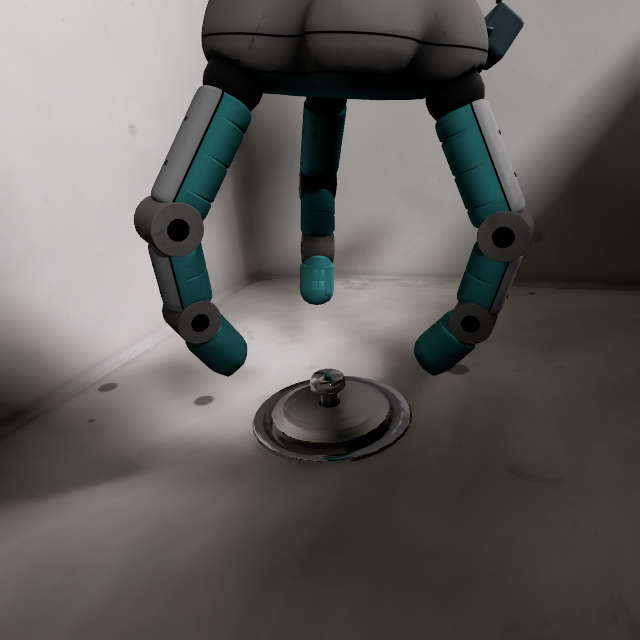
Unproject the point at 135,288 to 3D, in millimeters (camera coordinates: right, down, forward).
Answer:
(-148, -25, 410)

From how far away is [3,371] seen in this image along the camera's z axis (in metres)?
0.310

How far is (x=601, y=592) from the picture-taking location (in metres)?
0.175

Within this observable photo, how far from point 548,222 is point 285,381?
28.1 cm

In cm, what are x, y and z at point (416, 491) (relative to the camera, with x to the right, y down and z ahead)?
(4.3, 7.7, 22.9)

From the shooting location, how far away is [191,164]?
0.192m

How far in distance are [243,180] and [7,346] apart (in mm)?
303

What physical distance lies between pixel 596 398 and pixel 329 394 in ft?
0.493

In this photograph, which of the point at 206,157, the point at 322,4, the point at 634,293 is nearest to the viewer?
the point at 322,4

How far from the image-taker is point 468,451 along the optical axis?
0.253 meters

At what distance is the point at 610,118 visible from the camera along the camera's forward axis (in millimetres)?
410

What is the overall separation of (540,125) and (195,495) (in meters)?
0.395

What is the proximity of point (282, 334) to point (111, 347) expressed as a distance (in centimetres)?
13.1

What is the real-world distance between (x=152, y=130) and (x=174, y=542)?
0.339m

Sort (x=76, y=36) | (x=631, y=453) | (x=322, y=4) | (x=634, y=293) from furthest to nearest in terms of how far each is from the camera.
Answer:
(x=634, y=293), (x=76, y=36), (x=631, y=453), (x=322, y=4)

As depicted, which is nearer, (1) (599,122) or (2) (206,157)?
(2) (206,157)

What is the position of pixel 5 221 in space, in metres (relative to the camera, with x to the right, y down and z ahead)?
(-0.192, -0.060, 0.311)

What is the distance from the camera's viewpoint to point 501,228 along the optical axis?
209 mm

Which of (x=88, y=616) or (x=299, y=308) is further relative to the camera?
(x=299, y=308)

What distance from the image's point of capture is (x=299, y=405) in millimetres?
293

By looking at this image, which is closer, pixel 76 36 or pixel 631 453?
pixel 631 453

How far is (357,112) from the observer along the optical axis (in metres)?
0.483

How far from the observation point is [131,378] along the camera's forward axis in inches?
14.31
